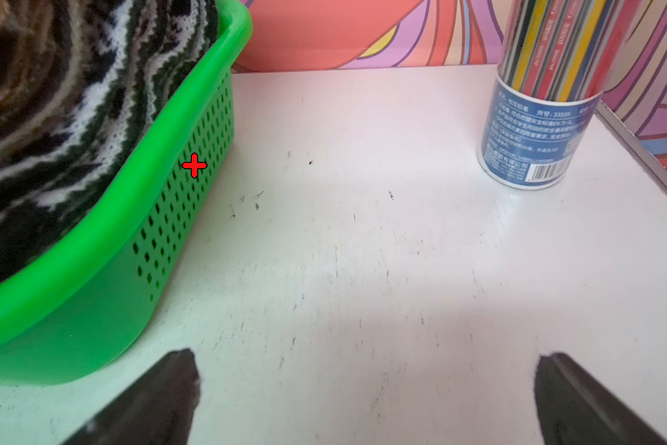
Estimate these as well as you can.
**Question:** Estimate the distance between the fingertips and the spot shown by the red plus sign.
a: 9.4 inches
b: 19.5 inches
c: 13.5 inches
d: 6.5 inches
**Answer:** d

